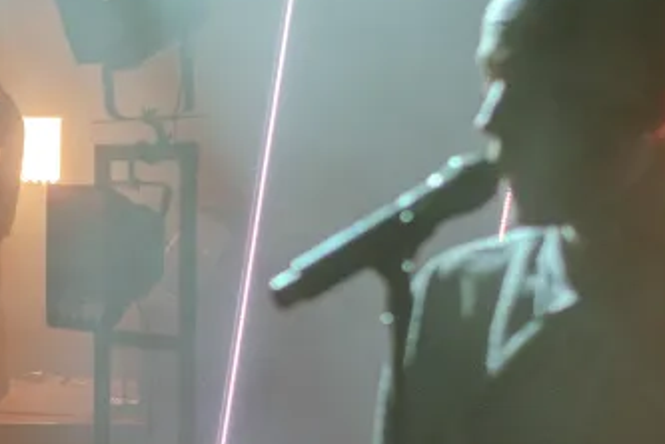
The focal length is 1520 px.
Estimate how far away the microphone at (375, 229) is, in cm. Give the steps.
Opposite edges: (276, 306), (496, 165)
Physical size parallel to the image plane ~ 22.6 cm
Size in the image = sqrt((496 - 276)**2 + (306 - 165)**2) = 261 px
Distance from the camera = focal length * physical size / size in the image = 1520 * 22.6 / 261 = 131.6 cm
